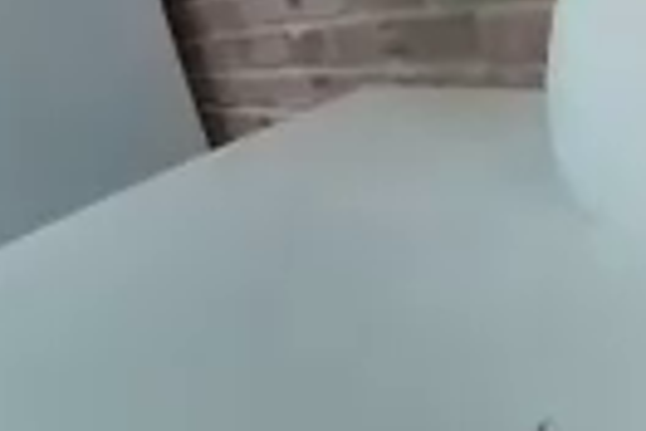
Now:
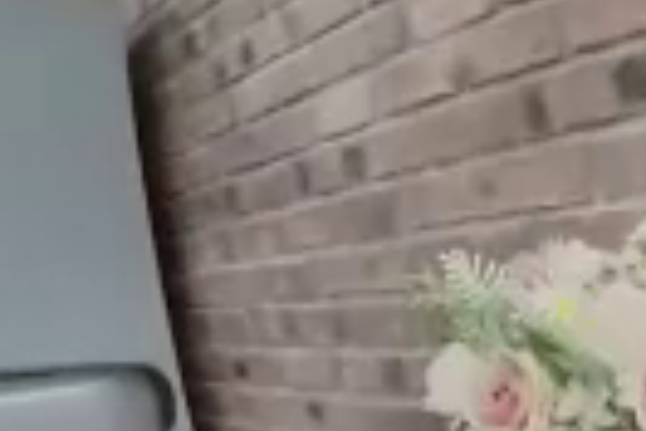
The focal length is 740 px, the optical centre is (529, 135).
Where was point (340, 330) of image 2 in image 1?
out of view
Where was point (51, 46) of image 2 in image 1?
out of view
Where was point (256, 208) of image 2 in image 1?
out of view
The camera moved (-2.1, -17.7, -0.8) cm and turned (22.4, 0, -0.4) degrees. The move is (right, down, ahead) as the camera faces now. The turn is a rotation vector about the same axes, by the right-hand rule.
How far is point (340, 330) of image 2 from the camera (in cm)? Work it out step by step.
Same point in image 1: out of view, so can't triangulate
Estimated depth: about 85.3 cm
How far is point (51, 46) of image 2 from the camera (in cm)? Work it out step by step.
Same point in image 1: out of view, so can't triangulate
Estimated depth: about 95.9 cm
